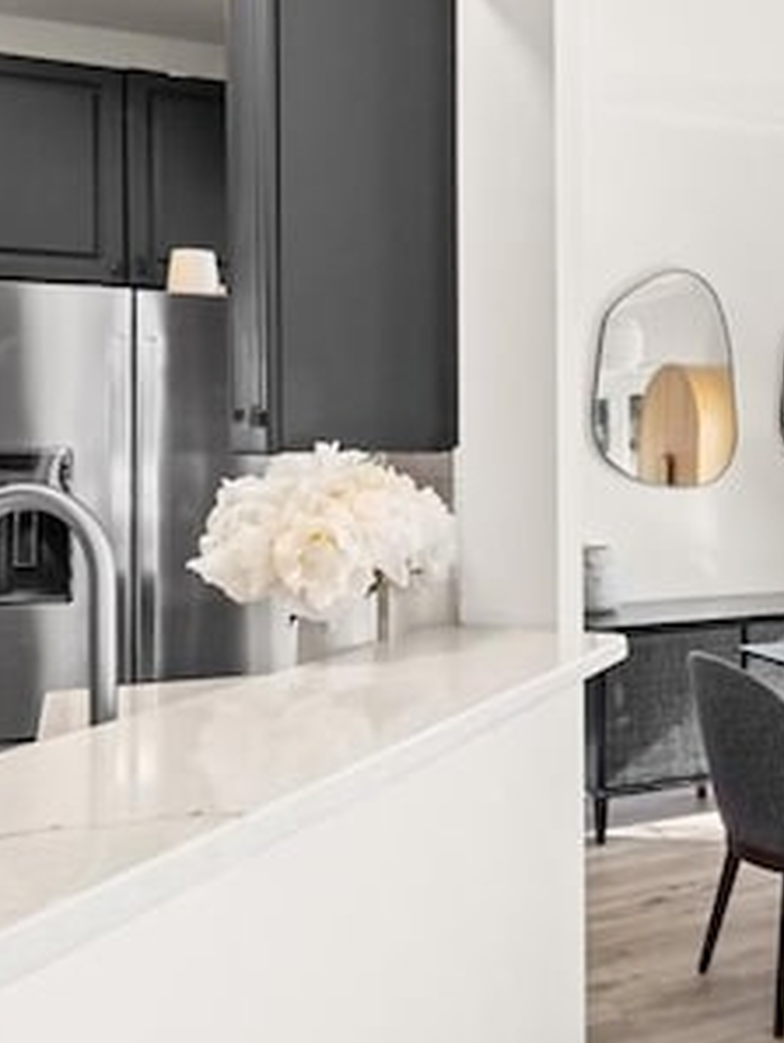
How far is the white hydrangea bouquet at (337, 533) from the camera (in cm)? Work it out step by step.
Edges: (198, 539), (456, 539)
Physical size ≈ 30.9 cm
Size in the image = 456 - 198 = 258 px
Focal length ≈ 1220 px
Depth = focal length * physical size / size in the image = 1220 * 30.9 / 258 = 146.1 cm
